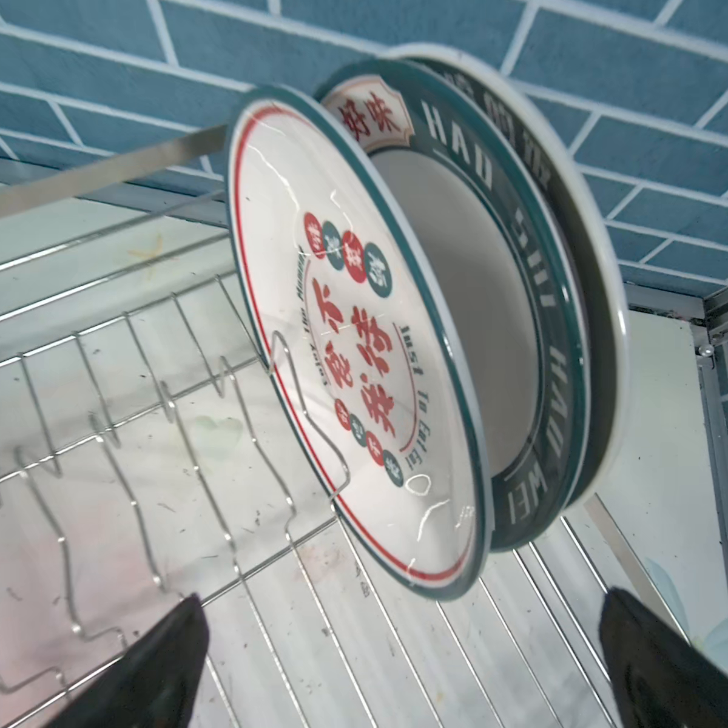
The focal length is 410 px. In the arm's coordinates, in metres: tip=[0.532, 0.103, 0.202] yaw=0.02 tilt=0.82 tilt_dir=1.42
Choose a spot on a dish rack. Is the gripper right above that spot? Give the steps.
Dish rack: at (79, 476)
Going straight down, the gripper lands at: (342, 565)
Gap right in the picture ~ -0.163 m
Gap up in the picture ~ 0.050 m
Picture right, in the arm's axes = (cos(yaw), sin(yaw)) = (cos(0.02), sin(0.02)) = (1.000, 0.020)
Picture up, in the arm's axes = (-sin(yaw), cos(yaw)) = (-0.020, 1.000)
Move = gap right * picture right + gap up * picture up = -0.163 * (1.000, 0.020) + 0.050 * (-0.020, 1.000) = (-0.164, 0.047) m
Goal = tip + move = (0.532, 0.103) + (-0.164, 0.047) = (0.368, 0.150) m
Distance to move = sqrt((-0.164)**2 + 0.047**2) = 0.171 m
Lined up (within 0.02 m)? 0.171 >= 0.02, so no
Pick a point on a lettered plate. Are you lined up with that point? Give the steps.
Lettered plate: at (370, 370)
Going straight down, the gripper lands at: (342, 565)
Gap right in the picture ~ 0.003 m
Gap up in the picture ~ 0.080 m
Picture right, in the arm's axes = (cos(yaw), sin(yaw)) = (cos(0.02), sin(0.02)) = (1.000, 0.020)
Picture up, in the arm's axes = (-sin(yaw), cos(yaw)) = (-0.020, 1.000)
Move = gap right * picture right + gap up * picture up = 0.003 * (1.000, 0.020) + 0.080 * (-0.020, 1.000) = (0.001, 0.080) m
Goal = tip + move = (0.532, 0.103) + (0.001, 0.080) = (0.533, 0.183) m
Distance to move = sqrt(0.001**2 + 0.080**2) = 0.080 m
Lined up (within 0.02 m)? 0.080 >= 0.02, so no
